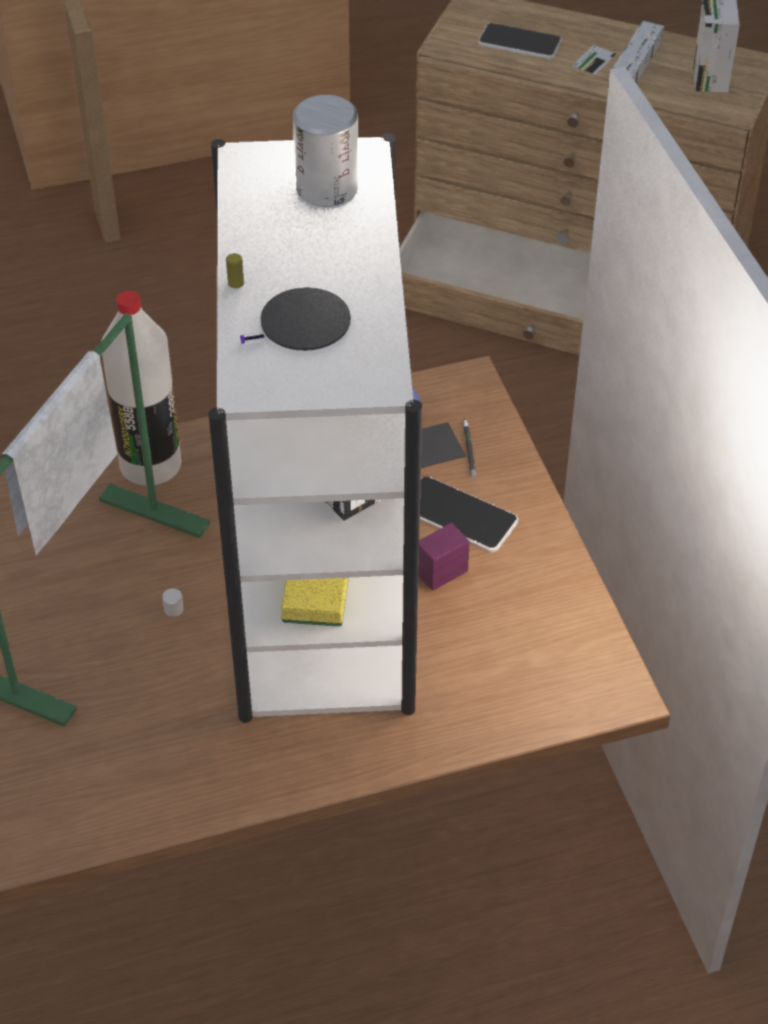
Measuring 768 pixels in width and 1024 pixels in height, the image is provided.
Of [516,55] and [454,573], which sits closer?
[454,573]

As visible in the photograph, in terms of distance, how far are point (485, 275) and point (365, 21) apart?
1.02 m

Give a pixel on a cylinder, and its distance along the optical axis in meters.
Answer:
(172,602), 2.430 meters

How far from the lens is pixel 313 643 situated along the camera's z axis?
88.18 inches

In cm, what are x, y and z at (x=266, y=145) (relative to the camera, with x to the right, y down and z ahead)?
(-14.2, -44.4, 224.1)

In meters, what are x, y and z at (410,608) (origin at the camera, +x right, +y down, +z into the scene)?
(0.031, 0.114, 2.184)

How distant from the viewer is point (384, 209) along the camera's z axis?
2.16 m

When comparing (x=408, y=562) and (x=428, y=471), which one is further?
(x=428, y=471)

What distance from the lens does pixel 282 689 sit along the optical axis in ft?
7.74

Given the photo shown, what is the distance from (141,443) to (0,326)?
157.9 cm

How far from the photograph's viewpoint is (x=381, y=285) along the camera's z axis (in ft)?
6.80

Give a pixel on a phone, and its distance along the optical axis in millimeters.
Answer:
(465, 514), 2561 millimeters

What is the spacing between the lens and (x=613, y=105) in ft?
8.17

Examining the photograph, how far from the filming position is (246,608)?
227.6 cm

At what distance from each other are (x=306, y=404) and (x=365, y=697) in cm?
53.7

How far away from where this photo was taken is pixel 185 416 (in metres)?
3.75

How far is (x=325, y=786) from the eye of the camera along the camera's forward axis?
89.54 inches

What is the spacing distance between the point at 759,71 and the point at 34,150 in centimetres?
160.3

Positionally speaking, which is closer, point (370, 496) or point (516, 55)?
point (370, 496)
